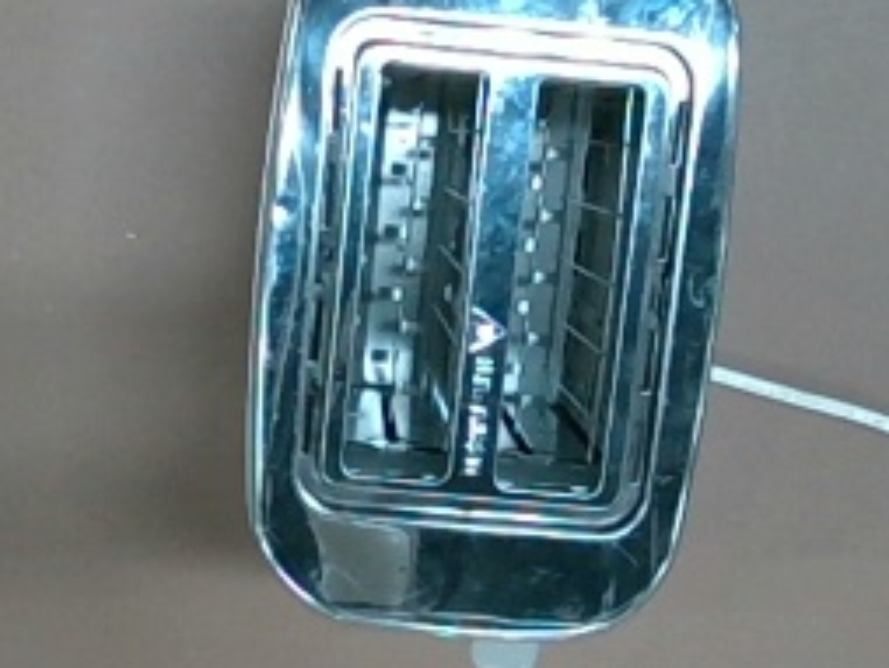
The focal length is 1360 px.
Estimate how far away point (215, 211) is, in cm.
62.1
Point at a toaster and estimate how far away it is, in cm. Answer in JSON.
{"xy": [488, 302], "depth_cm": 44.9}
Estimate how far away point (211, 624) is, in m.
0.645
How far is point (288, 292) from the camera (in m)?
0.448
